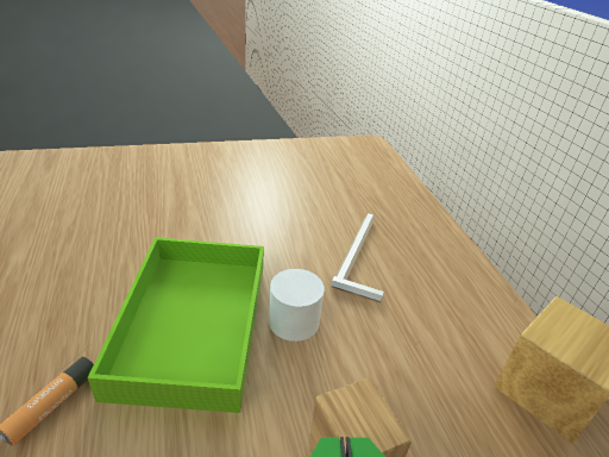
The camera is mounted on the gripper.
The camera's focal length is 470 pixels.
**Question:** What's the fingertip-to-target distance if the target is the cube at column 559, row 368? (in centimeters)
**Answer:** 11.7cm

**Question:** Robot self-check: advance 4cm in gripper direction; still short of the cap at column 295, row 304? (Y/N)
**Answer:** Y

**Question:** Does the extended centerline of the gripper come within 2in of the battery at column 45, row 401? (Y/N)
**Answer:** N

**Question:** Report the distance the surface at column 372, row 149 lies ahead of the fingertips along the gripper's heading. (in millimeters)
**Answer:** 310mm

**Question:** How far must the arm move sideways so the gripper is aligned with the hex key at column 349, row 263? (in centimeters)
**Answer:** 1.4cm right

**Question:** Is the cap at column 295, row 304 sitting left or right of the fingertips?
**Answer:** left

